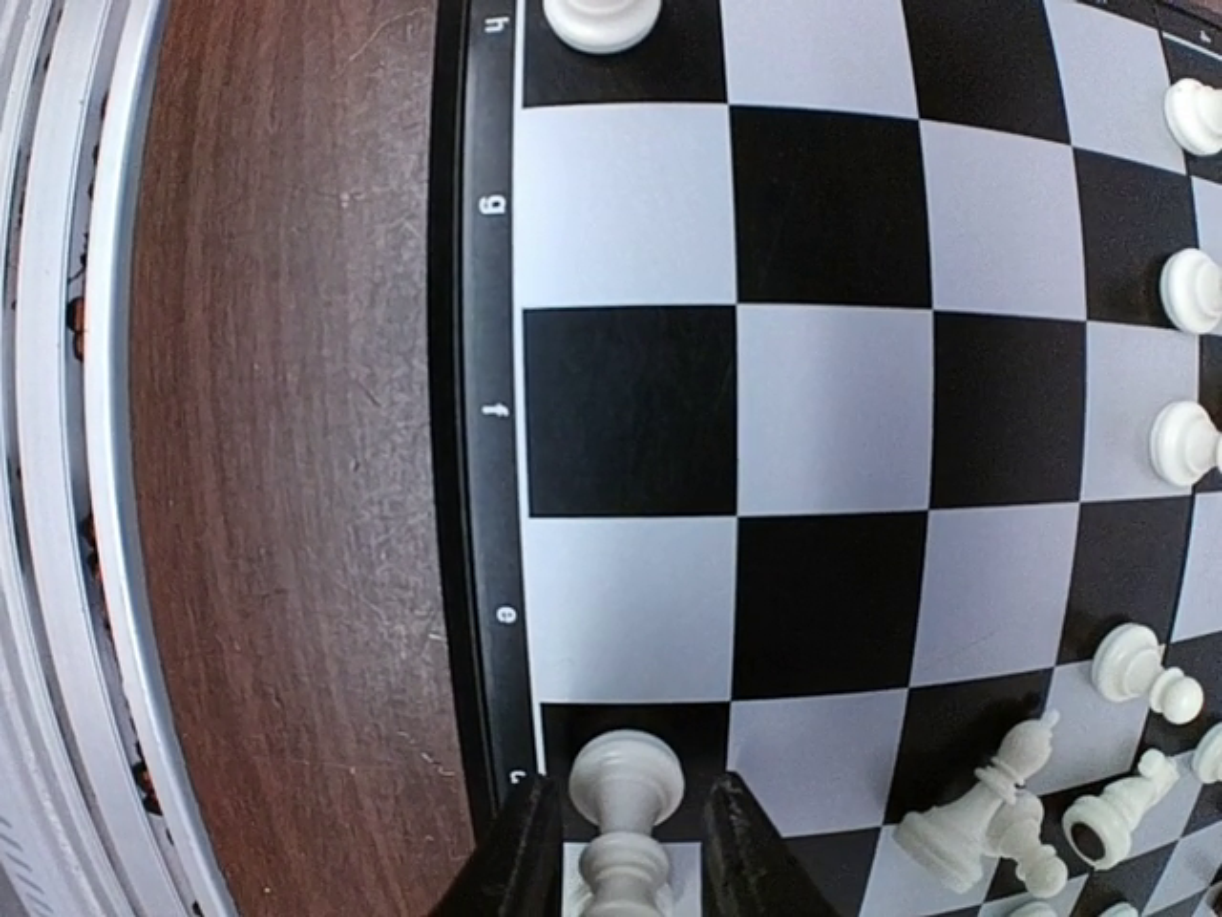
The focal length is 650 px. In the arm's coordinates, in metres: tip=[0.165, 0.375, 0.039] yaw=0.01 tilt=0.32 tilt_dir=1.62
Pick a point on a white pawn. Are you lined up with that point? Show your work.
White pawn: pixel (627, 780)
Where the gripper would land: (631, 800)
Error right in the picture ≈ 0.000 m
Error up in the picture ≈ 0.003 m
Picture right, in the arm's axes = (cos(yaw), sin(yaw)) = (cos(0.01), sin(0.01)) = (1.000, 0.010)
Picture up, in the arm's axes = (-sin(yaw), cos(yaw)) = (-0.010, 1.000)
Move = error right * picture right + error up * picture up = 0.000 * (1.000, 0.010) + 0.003 * (-0.010, 1.000) = (0.000, 0.003) m
Target = tip + move = (0.165, 0.375) + (0.000, 0.003) = (0.165, 0.378) m
Length of the move = sqrt(0.000^2 + 0.003^2) = 0.003 m
Lined up (within 0.02 m)? 0.003 < 0.02, so yes
